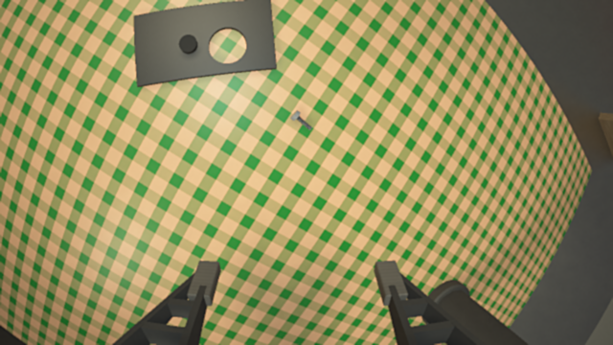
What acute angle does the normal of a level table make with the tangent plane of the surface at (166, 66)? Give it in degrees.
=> 90°.
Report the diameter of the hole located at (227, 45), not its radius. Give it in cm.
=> 4.0 centimetres.
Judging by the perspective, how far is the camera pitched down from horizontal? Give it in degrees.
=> 73°.
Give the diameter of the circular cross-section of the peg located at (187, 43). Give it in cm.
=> 1.9 centimetres.
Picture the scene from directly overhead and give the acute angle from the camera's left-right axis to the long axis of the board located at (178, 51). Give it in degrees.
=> 5°.
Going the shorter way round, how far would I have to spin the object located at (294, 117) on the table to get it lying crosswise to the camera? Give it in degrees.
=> 40°.
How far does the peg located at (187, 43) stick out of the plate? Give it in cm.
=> 1.0 centimetres.
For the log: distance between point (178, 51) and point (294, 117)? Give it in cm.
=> 14.3 centimetres.
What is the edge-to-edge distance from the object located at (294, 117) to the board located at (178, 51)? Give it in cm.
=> 5.0 centimetres.
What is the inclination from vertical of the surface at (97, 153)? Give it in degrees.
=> 90°.
